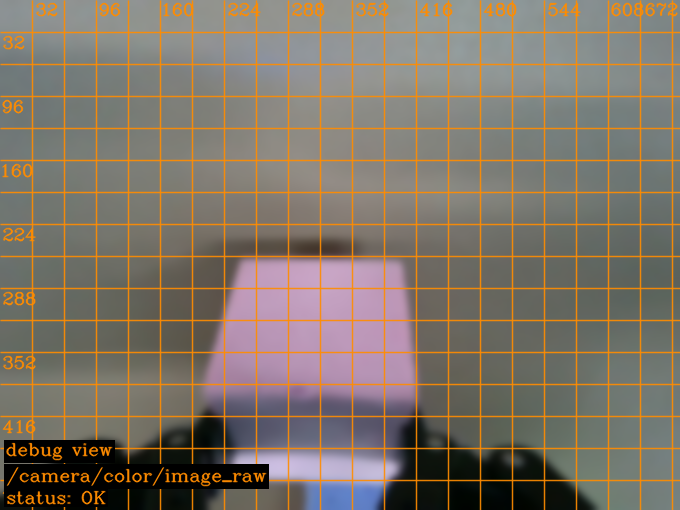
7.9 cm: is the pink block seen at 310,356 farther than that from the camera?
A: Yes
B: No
A
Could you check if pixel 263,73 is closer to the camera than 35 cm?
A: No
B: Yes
B
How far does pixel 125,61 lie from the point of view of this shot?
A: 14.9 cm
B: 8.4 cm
A
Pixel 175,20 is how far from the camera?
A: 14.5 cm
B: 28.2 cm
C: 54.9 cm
A
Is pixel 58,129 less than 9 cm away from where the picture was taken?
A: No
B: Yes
A
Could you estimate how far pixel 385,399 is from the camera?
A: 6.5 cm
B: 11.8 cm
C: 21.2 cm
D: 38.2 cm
B
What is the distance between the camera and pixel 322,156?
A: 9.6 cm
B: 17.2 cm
B
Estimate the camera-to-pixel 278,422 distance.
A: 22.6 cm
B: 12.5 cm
B
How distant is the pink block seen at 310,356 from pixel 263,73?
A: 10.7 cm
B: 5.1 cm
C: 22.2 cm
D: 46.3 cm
A
